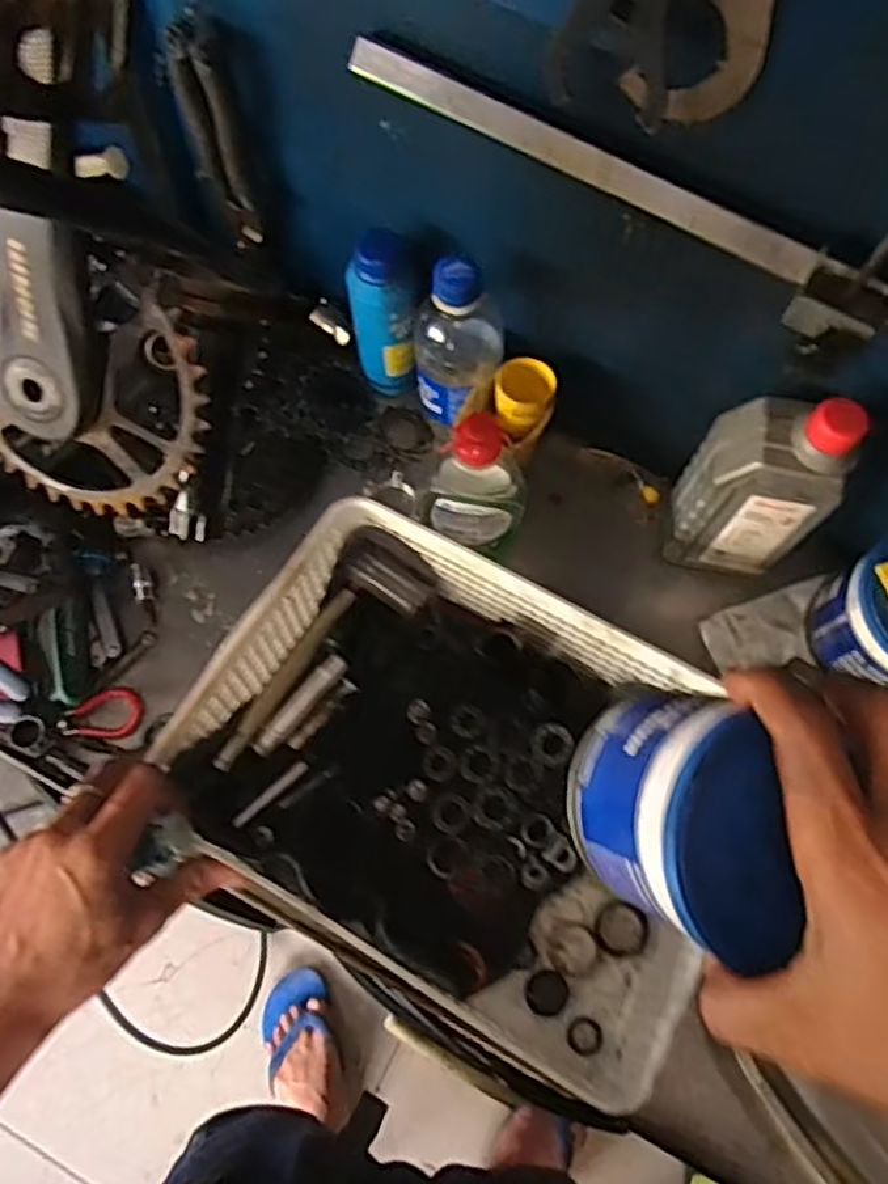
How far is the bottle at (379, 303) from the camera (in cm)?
61.5
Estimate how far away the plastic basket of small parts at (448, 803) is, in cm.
54.0
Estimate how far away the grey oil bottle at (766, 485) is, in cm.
56.6
